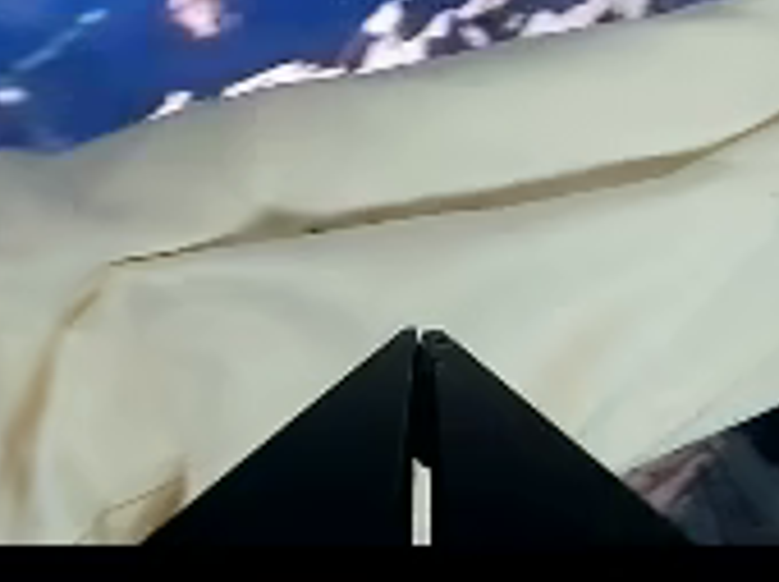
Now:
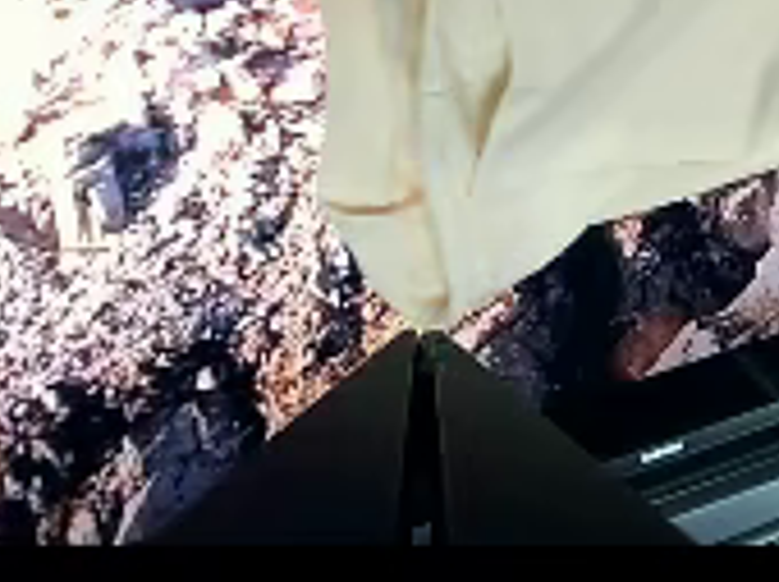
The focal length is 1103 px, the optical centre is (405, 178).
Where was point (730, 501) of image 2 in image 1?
out of view
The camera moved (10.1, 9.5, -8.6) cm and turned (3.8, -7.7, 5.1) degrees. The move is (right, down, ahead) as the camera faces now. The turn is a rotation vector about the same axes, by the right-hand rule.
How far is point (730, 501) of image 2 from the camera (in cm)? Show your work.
In image 1: out of view, so can't triangulate
Depth: about 56.2 cm
